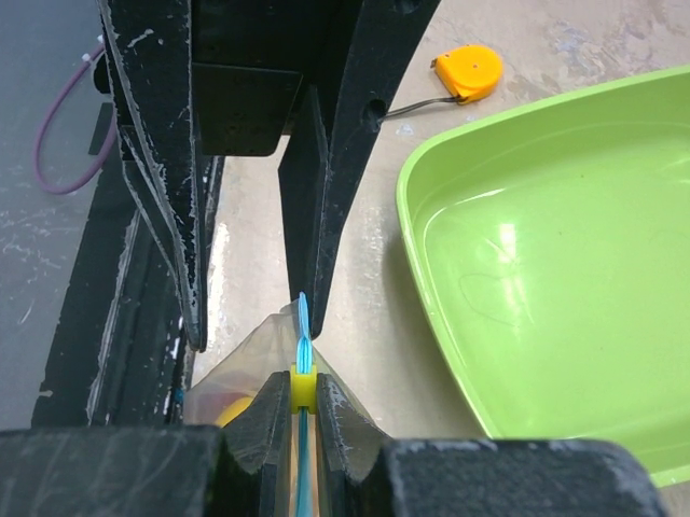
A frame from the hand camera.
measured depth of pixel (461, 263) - 42.3 centimeters
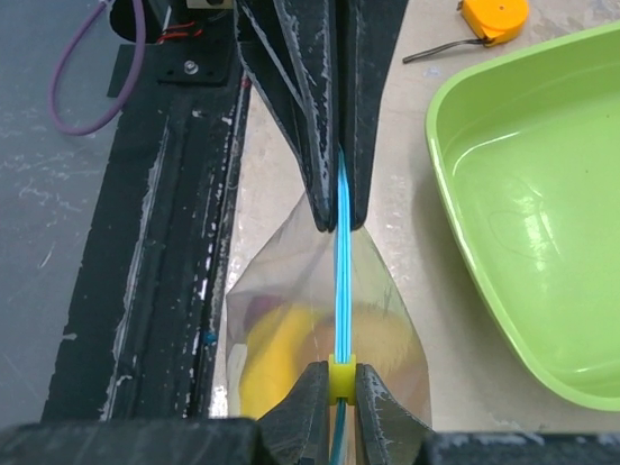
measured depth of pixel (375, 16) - 13.2 centimeters
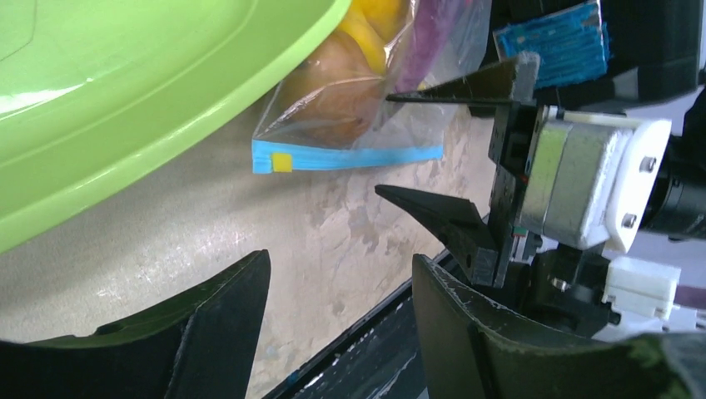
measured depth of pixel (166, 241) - 20.0 centimeters
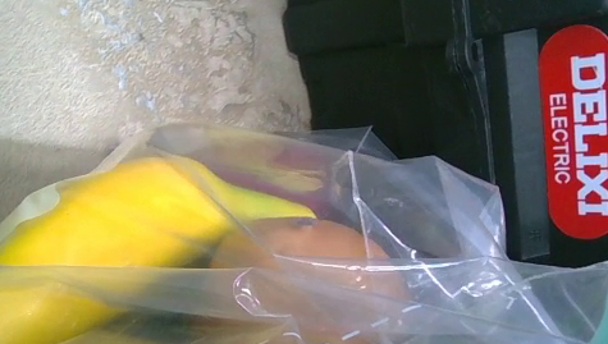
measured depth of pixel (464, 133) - 21.3 centimeters
